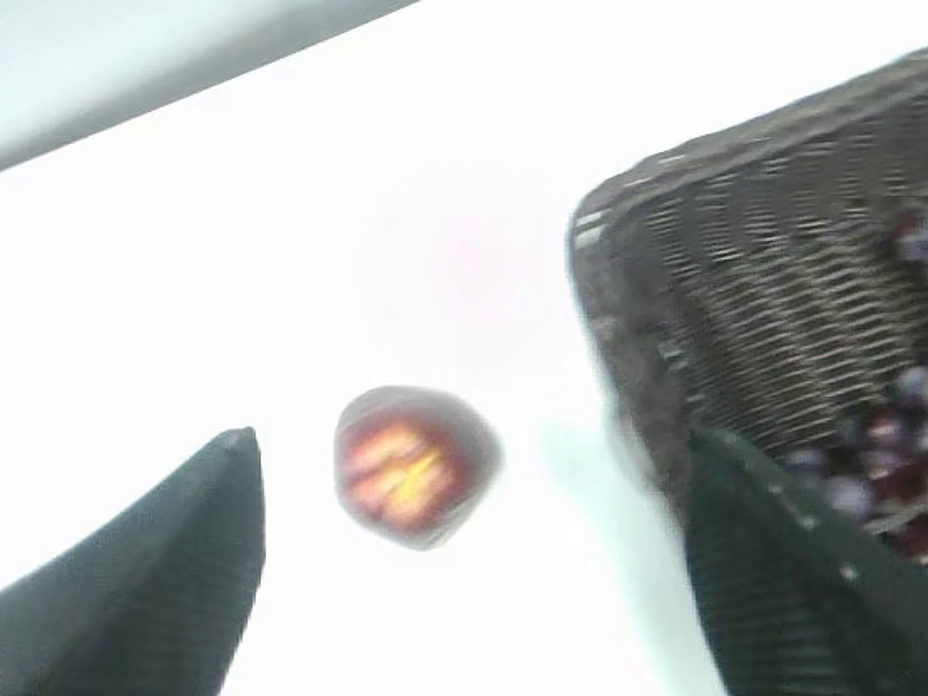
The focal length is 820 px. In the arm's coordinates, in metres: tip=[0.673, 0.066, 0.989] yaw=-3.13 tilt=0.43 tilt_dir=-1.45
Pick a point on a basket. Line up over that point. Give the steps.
Basket: at (708, 312)
Where the gripper would land: (492, 370)
Error right in the picture ≈ 0.093 m
Error up in the picture ≈ 0.029 m
Picture right, in the arm's axes = (cos(yaw), sin(yaw)) = (cos(-3.13), sin(-3.13)) = (-1.000, -0.012)
Picture up, in the arm's axes = (-sin(yaw), cos(yaw)) = (0.012, -1.000)
Move = error right * picture right + error up * picture up = 0.093 * (-1.000, -0.012) + 0.029 * (0.012, -1.000) = (-0.093, -0.030) m
New position = tip + move = (0.673, 0.066) + (-0.093, -0.030) = (0.580, 0.036) m
Distance to move = sqrt((-0.093)^2 + (-0.030)^2) = 0.098 m
Already lined up (within 0.02 m)? 0.098 >= 0.02, so no
